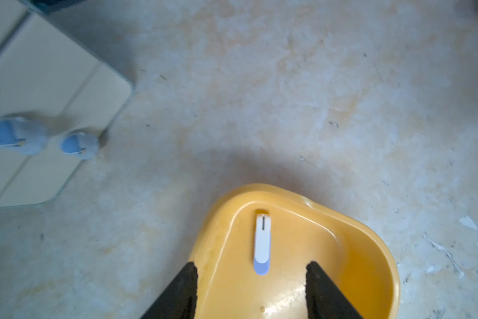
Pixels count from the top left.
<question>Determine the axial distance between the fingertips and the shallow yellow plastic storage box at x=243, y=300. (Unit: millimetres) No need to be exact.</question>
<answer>Looks like 55 millimeters.</answer>
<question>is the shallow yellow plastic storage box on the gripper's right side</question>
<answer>No.</answer>
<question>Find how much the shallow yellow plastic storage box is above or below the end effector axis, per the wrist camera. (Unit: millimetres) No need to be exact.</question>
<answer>That's 125 millimeters down, gripper frame.</answer>
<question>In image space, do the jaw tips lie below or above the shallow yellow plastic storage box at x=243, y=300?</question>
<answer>The jaw tips appear above the shallow yellow plastic storage box at x=243, y=300 in the picture.</answer>
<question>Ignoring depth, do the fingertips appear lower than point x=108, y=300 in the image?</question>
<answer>No.</answer>
